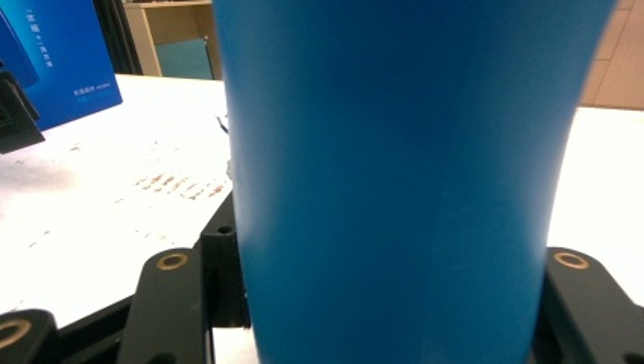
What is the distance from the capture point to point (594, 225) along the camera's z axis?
19.2 centimetres

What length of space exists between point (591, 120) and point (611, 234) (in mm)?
209

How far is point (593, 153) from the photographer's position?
27.0 cm

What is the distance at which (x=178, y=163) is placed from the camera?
0.281m

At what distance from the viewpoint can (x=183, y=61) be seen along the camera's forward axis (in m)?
2.700

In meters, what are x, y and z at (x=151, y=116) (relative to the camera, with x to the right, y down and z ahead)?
(-0.205, -0.079, 0.395)

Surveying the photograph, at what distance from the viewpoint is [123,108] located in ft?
1.391

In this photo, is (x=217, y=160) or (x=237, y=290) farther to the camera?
(x=217, y=160)

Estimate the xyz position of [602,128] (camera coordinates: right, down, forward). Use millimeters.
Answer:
(270, -51, 315)

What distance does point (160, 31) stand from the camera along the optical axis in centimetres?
255.6

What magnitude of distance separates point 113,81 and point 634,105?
221.6 cm

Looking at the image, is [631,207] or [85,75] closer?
[631,207]

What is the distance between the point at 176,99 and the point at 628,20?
2.115 m

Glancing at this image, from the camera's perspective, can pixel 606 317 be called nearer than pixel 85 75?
Yes

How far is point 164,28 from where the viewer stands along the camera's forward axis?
258.8 centimetres

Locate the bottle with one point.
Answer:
(403, 182)

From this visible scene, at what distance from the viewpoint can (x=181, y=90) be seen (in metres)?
0.496

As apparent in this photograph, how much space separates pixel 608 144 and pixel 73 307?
1.306 feet
